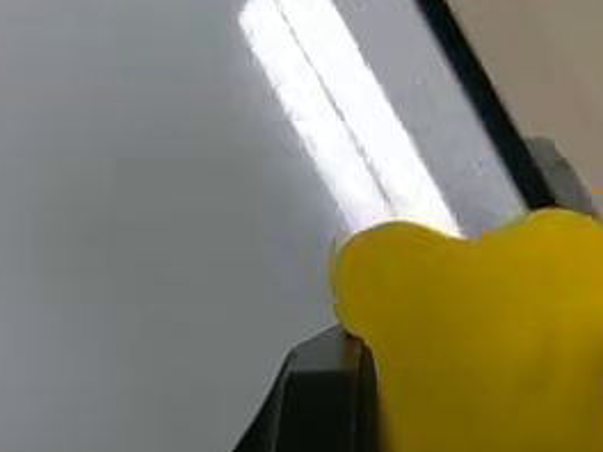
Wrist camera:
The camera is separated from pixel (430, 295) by 3 inches.
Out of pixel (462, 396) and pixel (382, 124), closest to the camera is pixel (462, 396).
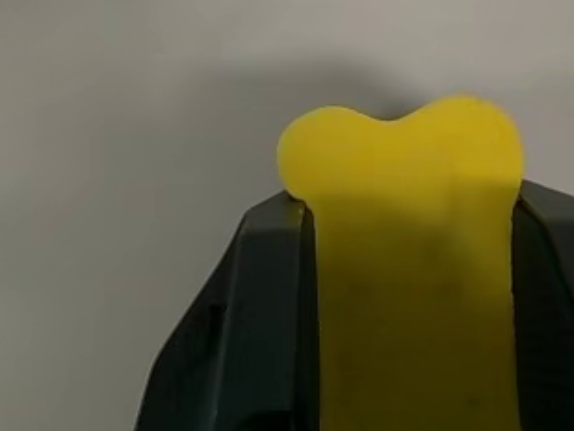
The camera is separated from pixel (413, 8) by 5 inches.
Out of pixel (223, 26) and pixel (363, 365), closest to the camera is pixel (363, 365).
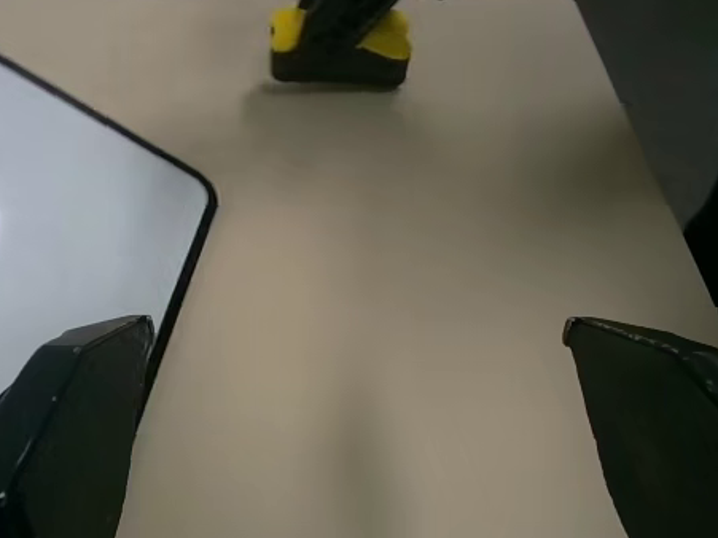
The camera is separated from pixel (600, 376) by 4 inches.
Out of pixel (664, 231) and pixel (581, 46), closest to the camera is pixel (664, 231).
